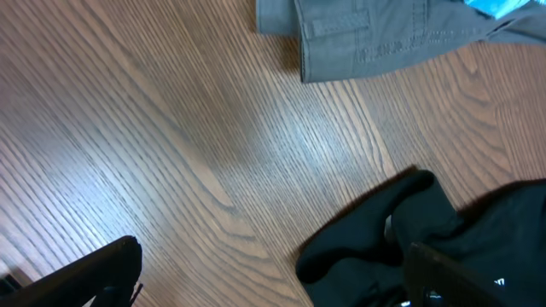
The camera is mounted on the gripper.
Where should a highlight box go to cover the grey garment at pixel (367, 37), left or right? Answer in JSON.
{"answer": "right"}
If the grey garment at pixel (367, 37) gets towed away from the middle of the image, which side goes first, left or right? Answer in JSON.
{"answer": "right"}
